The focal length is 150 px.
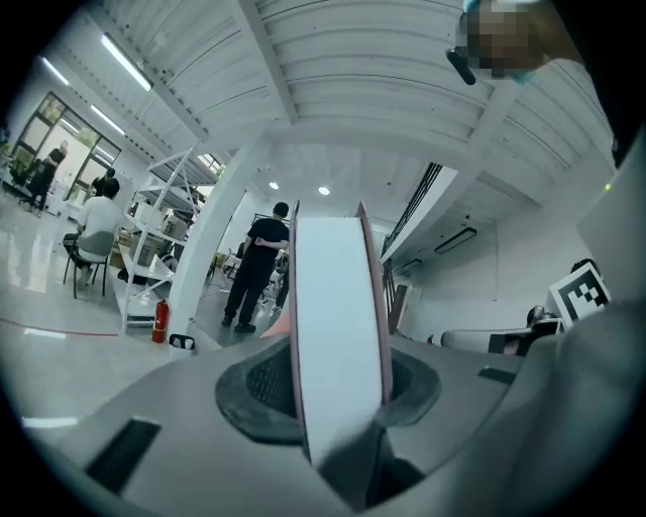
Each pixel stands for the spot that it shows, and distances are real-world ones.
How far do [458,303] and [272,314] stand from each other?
3.548 m

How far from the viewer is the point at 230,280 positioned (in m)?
4.137

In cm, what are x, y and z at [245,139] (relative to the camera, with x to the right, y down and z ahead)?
(-93.2, -141.9, 145.0)

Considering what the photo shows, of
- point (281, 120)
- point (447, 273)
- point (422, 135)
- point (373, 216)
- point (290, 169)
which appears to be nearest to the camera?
point (422, 135)

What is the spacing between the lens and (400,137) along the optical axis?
1128 mm

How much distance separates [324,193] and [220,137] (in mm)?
5209

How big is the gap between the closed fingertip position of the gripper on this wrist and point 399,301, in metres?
2.761

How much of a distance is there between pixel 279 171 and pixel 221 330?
21.329 feet

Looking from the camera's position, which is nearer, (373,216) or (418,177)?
(418,177)

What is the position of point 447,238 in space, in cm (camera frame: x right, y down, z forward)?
(261.6, -40.4, 270.1)

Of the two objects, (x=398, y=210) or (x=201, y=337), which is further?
(x=398, y=210)

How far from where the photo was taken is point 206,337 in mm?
1126

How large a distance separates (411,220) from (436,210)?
94.0 centimetres

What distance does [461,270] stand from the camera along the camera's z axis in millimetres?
2460

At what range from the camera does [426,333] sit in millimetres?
3084

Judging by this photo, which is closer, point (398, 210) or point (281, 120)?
point (281, 120)

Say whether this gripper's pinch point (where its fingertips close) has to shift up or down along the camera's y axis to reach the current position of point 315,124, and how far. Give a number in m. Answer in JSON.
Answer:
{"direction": "up", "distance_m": 1.476}

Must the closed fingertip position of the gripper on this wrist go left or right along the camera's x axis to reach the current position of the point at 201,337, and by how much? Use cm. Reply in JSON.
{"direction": "left", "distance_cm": 116.6}

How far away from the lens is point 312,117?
4.506 ft

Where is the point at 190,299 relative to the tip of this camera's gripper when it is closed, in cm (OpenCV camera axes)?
(-133.5, 36.1, 110.4)

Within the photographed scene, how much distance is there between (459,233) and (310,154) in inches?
198.66

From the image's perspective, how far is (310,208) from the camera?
23.761ft

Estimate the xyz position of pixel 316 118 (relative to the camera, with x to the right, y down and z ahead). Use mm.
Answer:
(-79, -1553, 1355)

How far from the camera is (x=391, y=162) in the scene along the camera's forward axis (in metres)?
4.181

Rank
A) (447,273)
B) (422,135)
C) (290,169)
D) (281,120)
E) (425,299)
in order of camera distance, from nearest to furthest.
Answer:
(422,135)
(281,120)
(447,273)
(425,299)
(290,169)

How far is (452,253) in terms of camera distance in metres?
2.890

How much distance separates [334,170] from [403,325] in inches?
238.82
